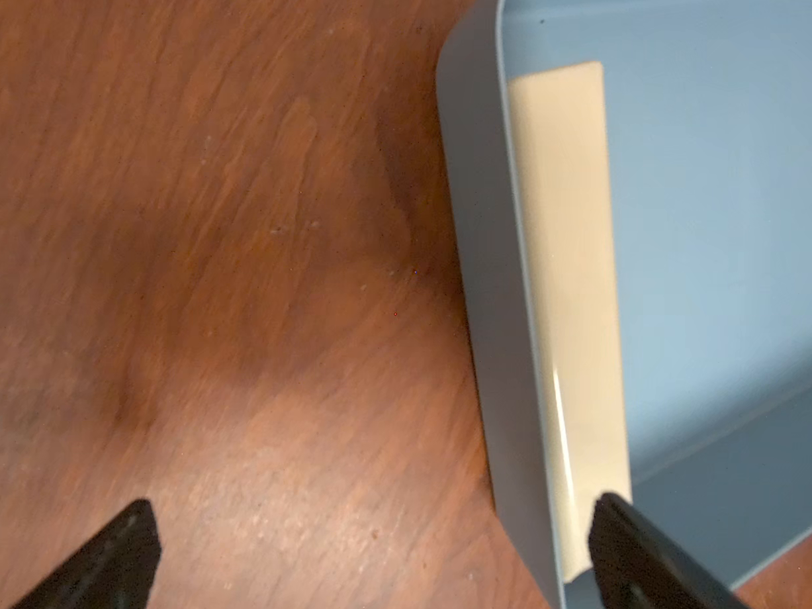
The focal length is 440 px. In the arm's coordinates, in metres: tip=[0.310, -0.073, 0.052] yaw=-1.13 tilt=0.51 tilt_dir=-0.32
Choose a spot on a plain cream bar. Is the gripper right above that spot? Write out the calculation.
Plain cream bar: at (558, 98)
Going straight down, the gripper lands at: (333, 418)
Gap right in the image ≈ 0.043 m
Gap up in the image ≈ 0.082 m
Image right, in the arm's axes = (cos(yaw), sin(yaw)) = (cos(-1.13), sin(-1.13)) = (0.427, -0.904)
Image up, in the arm's axes = (-sin(yaw), cos(yaw)) = (0.904, 0.427)
Move = gap right × image right + gap up × image up = 0.043 × (0.427, -0.904) + 0.082 × (0.904, 0.427) = (0.092, -0.004) m
Goal = tip + move = (0.310, -0.073) + (0.092, -0.004) = (0.402, -0.077) m
Length of the move = √(0.092² + (-0.004)²) = 0.092 m
Lined up (within 0.02 m)? 0.092 ≥ 0.02, so no
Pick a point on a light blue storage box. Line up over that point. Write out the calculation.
Light blue storage box: at (806, 38)
Going straight down, the gripper lands at: (333, 418)
Gap right in the image ≈ 0.202 m
Gap up in the image ≈ 0.124 m
Image right, in the arm's axes = (cos(yaw), sin(yaw)) = (cos(-1.13), sin(-1.13)) = (0.427, -0.904)
Image up, in the arm's axes = (-sin(yaw), cos(yaw)) = (0.904, 0.427)
Move = gap right × image right + gap up × image up = 0.202 × (0.427, -0.904) + 0.124 × (0.904, 0.427) = (0.198, -0.130) m
Goal = tip + move = (0.310, -0.073) + (0.198, -0.130) = (0.508, -0.203) m
Length of the move = √(0.198² + (-0.130)²) = 0.237 m
Lined up already (within 0.02 m)? 0.237 ≥ 0.02, so no
